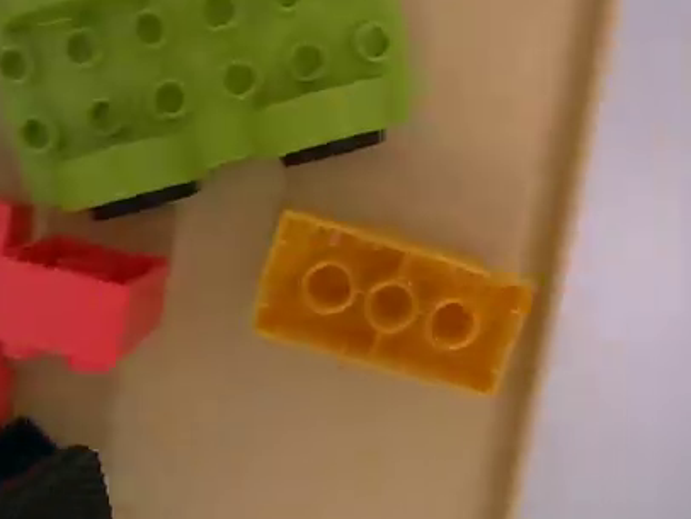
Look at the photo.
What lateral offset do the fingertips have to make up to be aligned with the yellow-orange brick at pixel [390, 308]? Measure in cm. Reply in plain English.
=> Around 0.9 centimetres left.
